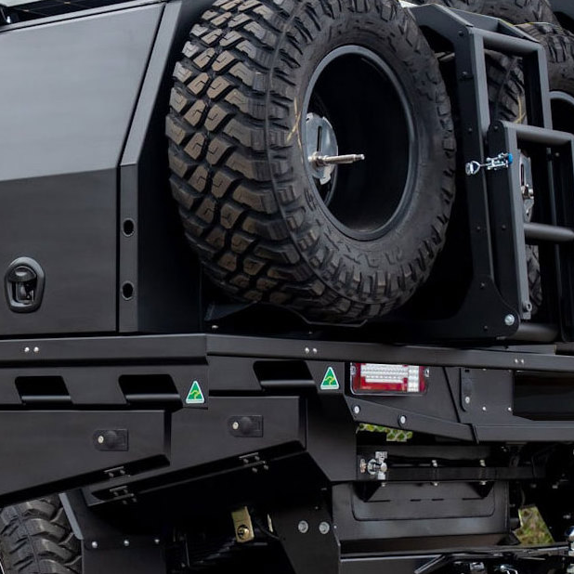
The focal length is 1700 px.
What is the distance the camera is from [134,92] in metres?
5.07

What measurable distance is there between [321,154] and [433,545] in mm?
1354

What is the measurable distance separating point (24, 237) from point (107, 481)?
0.80 meters

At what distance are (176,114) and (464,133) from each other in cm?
91

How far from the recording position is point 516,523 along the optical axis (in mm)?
5947

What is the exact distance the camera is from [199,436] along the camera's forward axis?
193 inches

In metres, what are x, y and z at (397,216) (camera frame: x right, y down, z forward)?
(0.33, -0.21, 5.04)

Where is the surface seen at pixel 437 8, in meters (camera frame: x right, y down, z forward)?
(0.46, -0.85, 5.25)

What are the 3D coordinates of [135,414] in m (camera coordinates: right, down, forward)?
(-0.45, 0.38, 4.99)

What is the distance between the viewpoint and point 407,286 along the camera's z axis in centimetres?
501

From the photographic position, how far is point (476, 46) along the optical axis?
5.16m

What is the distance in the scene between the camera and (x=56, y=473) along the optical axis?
5158 mm

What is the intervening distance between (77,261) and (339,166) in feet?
2.80

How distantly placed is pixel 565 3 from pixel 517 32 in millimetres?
591

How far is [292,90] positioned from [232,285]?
58 centimetres

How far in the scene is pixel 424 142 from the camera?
5082 mm

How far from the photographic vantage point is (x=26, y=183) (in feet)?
17.2

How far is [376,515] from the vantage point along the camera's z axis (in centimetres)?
526
